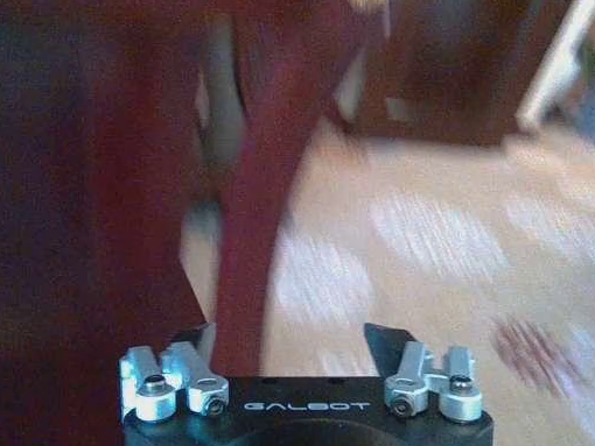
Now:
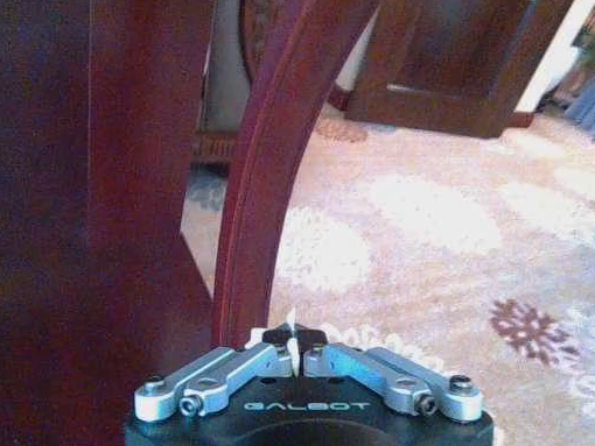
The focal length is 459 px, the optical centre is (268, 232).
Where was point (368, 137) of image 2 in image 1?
[368, 160]
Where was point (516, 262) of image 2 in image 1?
[517, 279]
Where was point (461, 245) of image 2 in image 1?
[461, 263]
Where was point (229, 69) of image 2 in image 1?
[224, 103]
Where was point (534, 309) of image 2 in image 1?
[536, 327]
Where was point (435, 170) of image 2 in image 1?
[436, 187]
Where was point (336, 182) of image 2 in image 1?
[336, 204]
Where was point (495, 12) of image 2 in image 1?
[489, 29]
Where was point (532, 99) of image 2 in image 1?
[534, 110]
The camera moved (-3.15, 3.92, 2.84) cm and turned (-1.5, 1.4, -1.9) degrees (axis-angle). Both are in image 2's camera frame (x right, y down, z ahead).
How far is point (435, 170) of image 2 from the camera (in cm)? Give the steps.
Match in image 1: (436, 187)
Lens distortion: small
Without the rotation = (436, 187) rotated by (1.5, -1.4, 1.9) degrees = (425, 181)
Parallax in y = 181 - 170 = 11 px
Pixels from centre = 181 - 232 = -51 px
Depth = (focal length × move down - pixels from centre × move ahead) / parallax = (459 × 3.92 - (-51) × 2.84) / 11 = (1799.28 - (-144.84)) / 11 = 1944.12 / 11 = 176.7 cm
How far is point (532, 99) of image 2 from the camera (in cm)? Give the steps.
Match in image 1: (534, 110)
Lens distortion: small
Without the rotation = (534, 110) rotated by (1.5, -1.4, 1.9) degrees = (525, 108)
Parallax in y = 108 - 99 = 9 px, too small to triangulate
Estimated depth ≈ 242.4 cm
